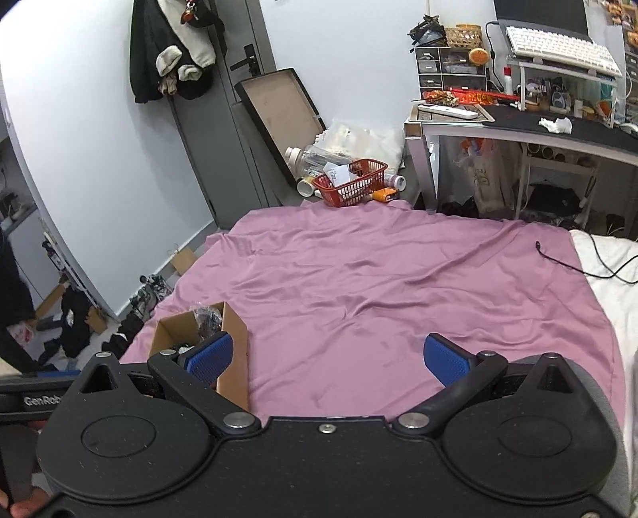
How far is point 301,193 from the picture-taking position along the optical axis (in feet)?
3.308

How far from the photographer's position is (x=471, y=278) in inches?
19.79

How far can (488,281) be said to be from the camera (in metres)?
0.489

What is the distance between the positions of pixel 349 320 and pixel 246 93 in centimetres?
79.2

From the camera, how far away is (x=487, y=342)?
395 millimetres

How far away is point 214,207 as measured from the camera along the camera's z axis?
1.829 metres

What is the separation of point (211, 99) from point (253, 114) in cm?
66.1

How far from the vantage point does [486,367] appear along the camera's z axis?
7.7cm

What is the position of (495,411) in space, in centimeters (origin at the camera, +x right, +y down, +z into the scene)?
(3.8, 3.4, 5.4)

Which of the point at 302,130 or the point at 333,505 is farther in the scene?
the point at 302,130

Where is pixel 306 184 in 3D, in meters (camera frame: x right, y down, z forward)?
(-0.067, -0.265, 0.988)

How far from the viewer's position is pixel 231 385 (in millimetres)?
378

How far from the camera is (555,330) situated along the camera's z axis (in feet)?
1.155

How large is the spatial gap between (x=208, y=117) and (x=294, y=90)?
597 millimetres

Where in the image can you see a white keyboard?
[558,43]

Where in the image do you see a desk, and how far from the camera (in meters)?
[518,119], 0.548 meters

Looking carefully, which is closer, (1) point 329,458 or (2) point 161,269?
(1) point 329,458

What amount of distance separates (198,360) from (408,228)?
60.6 cm

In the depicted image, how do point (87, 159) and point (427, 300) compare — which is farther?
point (87, 159)
